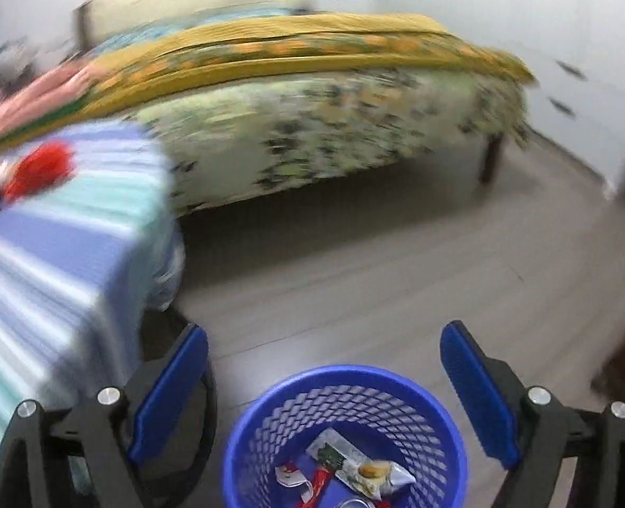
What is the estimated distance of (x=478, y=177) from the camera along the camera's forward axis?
1118 mm

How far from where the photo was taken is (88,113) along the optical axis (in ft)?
1.57

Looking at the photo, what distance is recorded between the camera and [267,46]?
1.848 feet

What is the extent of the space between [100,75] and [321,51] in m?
0.49

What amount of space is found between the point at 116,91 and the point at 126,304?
0.51 metres

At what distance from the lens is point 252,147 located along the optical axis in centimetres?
63.2

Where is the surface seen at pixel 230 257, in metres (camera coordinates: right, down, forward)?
(-0.215, 0.011, 0.835)

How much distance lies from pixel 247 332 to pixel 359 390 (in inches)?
14.26

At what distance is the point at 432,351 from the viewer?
25.10 inches

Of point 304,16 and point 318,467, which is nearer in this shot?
point 318,467

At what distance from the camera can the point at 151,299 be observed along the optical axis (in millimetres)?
482

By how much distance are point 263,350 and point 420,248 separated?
0.49 meters

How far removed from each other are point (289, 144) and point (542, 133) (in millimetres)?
1494

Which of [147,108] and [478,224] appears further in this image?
[478,224]

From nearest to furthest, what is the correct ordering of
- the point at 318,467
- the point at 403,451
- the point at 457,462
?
the point at 457,462 → the point at 403,451 → the point at 318,467

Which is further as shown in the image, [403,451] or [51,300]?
[403,451]

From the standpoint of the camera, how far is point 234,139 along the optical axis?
60.7 centimetres

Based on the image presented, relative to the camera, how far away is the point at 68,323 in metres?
0.16

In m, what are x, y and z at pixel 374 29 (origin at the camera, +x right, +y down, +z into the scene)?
(0.221, -0.807, 0.949)

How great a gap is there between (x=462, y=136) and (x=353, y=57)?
0.42m

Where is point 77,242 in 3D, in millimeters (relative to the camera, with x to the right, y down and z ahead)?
(-189, -8, 211)

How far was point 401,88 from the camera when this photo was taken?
2.206 feet

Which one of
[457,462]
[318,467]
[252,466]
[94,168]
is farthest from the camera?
[318,467]
